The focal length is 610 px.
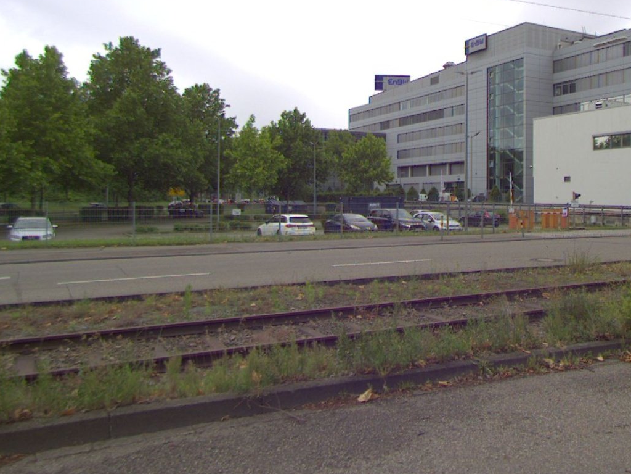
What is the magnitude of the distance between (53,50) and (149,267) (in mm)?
39978

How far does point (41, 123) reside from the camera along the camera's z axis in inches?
1842

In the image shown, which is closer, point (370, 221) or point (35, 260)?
point (35, 260)

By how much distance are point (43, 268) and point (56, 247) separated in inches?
179

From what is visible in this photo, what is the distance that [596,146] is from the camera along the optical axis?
5793cm

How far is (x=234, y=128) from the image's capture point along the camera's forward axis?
76817mm

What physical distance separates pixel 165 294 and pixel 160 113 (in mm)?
55539

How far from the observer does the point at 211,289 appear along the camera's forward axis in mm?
10139

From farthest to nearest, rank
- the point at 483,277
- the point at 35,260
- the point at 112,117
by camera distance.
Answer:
the point at 112,117 → the point at 35,260 → the point at 483,277

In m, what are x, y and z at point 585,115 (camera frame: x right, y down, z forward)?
(27.63, -11.82, 59.02)

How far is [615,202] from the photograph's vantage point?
155 ft

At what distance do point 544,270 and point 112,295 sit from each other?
8.78m

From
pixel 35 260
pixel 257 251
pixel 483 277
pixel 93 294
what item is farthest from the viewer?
pixel 257 251

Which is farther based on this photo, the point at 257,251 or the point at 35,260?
the point at 257,251

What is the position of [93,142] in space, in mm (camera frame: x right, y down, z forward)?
(-20693, -8676, 59128)

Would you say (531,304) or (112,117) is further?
(112,117)

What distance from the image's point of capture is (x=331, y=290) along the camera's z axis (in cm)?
1024

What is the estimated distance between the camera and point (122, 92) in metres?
57.2

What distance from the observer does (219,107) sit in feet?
258

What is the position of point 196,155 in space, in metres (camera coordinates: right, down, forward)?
(-11.82, -7.91, 62.24)

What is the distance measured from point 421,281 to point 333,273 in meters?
2.08

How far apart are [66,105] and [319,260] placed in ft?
137

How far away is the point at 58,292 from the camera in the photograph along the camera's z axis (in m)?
10.7
